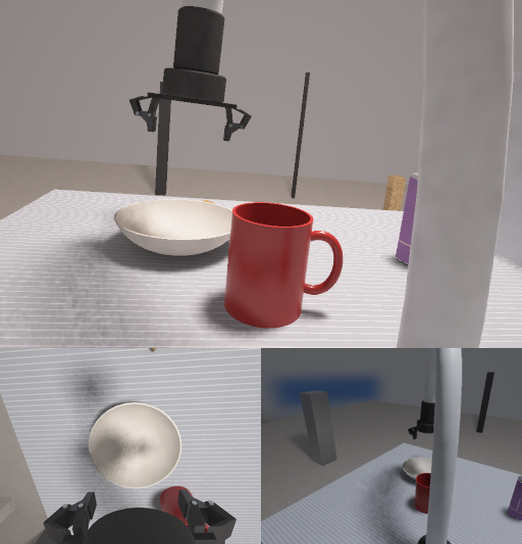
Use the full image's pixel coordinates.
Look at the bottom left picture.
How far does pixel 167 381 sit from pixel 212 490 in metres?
0.283

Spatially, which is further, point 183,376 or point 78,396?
point 78,396

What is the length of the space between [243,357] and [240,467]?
0.223 meters

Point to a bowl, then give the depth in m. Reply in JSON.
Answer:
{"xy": [135, 445], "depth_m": 0.292}

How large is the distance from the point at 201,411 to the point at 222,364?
0.084 m

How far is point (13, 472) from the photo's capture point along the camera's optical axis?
1.277 meters

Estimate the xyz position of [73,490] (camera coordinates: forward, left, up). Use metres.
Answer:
(0.354, 0.153, -0.120)

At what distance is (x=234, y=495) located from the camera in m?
0.333

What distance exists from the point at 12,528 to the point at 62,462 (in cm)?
201.5

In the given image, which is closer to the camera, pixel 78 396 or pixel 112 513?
pixel 112 513

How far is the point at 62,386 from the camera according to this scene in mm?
259

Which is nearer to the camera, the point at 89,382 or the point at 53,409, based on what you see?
the point at 89,382

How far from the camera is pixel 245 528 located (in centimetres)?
37.2

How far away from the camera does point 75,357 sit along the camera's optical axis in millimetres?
239

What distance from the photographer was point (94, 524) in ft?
0.289

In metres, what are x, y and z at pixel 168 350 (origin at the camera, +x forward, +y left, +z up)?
(0.228, -0.066, 0.165)

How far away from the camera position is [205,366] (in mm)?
234

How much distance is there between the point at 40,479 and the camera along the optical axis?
34.6cm
